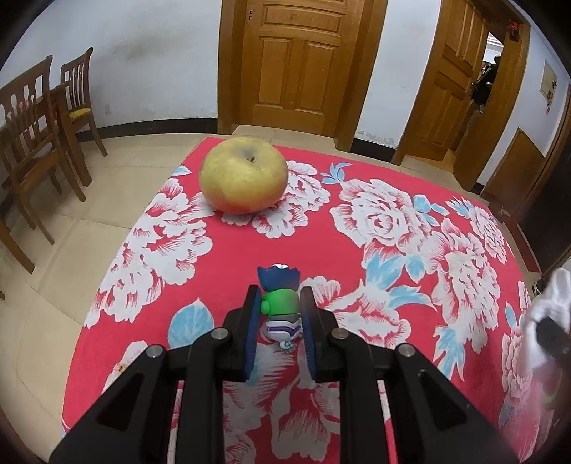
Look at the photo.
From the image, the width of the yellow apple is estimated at 0.07 meters.
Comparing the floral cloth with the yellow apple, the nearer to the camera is the yellow apple.
